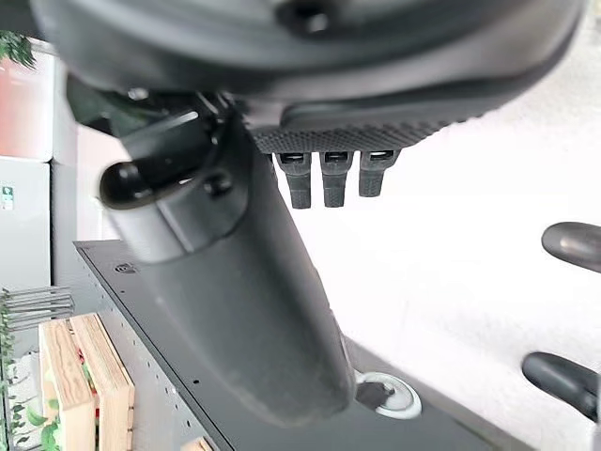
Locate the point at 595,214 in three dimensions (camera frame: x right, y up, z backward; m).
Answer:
(0.466, 0.031, -0.440)

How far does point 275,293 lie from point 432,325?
64.8 centimetres

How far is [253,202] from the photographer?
6.2cm

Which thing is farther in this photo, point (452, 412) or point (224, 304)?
point (452, 412)

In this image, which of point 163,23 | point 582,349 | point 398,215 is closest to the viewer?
point 163,23

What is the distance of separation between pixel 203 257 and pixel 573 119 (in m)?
0.627

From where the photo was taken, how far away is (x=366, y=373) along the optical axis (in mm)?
656

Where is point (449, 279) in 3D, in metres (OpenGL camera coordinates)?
(0.311, -0.094, -0.589)

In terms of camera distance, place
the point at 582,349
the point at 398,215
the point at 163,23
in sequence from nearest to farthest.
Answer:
the point at 163,23 < the point at 582,349 < the point at 398,215

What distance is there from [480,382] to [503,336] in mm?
109

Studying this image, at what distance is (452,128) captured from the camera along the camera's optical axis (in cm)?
56.3

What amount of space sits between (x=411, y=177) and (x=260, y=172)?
62.7cm

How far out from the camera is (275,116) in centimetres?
6.3

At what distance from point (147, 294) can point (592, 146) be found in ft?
3.525

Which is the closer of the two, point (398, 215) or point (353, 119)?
point (353, 119)

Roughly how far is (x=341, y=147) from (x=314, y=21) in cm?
5.5

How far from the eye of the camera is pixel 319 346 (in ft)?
0.261

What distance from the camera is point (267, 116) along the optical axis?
63 millimetres

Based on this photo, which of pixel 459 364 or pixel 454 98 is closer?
pixel 454 98

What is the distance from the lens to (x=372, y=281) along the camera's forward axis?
706 millimetres

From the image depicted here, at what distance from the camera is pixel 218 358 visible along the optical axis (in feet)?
0.222

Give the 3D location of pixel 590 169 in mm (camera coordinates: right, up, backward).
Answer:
(456, 101, -438)

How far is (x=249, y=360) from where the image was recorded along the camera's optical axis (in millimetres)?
69
